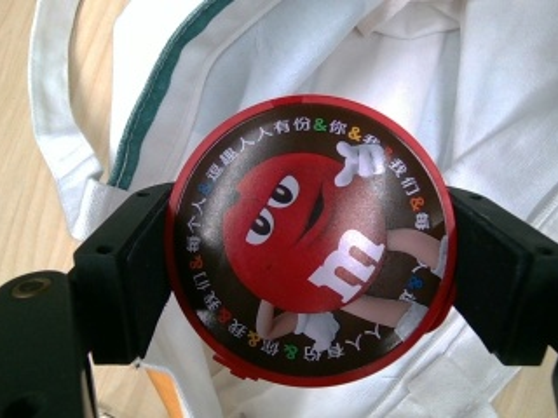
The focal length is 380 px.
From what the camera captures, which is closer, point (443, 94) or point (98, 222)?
point (98, 222)

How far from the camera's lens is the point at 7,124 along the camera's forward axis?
10.43 inches

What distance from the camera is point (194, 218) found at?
0.253ft

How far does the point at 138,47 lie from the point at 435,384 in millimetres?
225

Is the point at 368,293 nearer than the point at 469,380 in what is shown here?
Yes

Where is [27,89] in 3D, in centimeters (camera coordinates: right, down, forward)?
(-17.8, -8.4, 26.5)

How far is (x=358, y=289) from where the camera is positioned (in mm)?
73

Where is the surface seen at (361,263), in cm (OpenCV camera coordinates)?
(1.6, 1.1, 7.3)

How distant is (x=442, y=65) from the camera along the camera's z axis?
0.744 feet

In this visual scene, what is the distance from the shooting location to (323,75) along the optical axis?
0.235 m

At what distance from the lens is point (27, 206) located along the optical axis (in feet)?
0.847

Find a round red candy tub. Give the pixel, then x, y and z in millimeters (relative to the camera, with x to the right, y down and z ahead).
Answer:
(311, 235), at (6, 5, 74)

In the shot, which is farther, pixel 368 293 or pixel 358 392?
pixel 358 392

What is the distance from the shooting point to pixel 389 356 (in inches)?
2.91

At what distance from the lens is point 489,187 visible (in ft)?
0.642

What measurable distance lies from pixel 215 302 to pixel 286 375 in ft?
0.066

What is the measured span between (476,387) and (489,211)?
0.130 m

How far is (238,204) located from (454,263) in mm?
45
